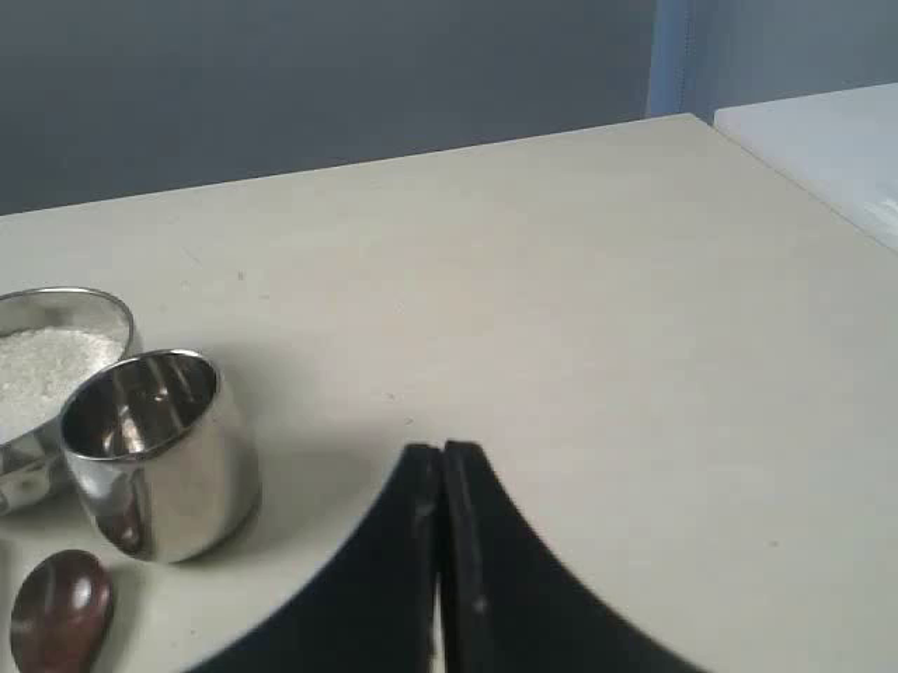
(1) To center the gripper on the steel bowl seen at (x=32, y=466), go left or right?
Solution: Left, no doubt.
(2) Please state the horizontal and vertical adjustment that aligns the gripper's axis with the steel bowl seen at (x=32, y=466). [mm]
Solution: It's 181 millimetres left and 102 millimetres down in the gripper's frame.
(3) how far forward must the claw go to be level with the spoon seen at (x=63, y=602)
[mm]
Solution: I'd say 127 millimetres.
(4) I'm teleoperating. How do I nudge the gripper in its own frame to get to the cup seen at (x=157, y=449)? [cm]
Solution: Measured from the fingertips in the end effector's frame, the cup seen at (x=157, y=449) lies 10.6 centimetres left, 6.9 centimetres down and 12.6 centimetres forward.
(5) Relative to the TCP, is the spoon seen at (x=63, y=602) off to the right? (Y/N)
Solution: N
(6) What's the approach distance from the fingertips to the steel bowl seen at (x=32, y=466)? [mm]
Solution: Approx. 166 millimetres.
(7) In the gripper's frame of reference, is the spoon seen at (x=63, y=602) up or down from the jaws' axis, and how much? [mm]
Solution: The gripper's vertical error to the spoon seen at (x=63, y=602), expressed in its own frame, is 142 millimetres down.
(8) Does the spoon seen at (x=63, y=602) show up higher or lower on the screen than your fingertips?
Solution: The spoon seen at (x=63, y=602) is lower in the image.
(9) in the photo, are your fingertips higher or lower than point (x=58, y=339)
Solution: In the photo, the fingertips appear lower than point (x=58, y=339).
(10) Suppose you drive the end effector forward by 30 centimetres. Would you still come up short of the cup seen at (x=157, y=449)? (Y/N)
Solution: N
